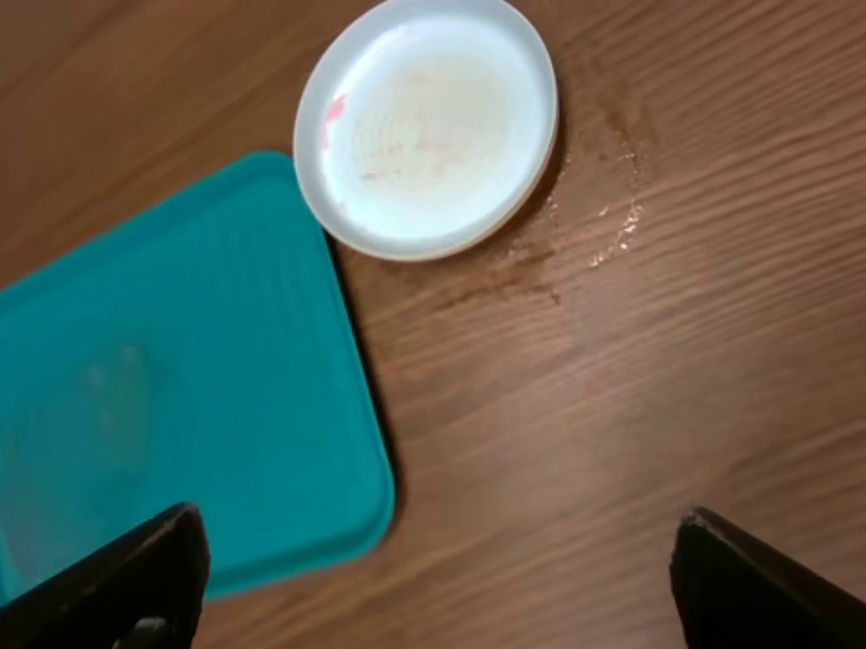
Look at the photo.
Input: Say whether the arm needs to shift left or right to align with the turquoise tray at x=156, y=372.
Output: left
Input: How far forward of the tool tip is the turquoise tray, along the tool axis?
Output: 13.3in more.
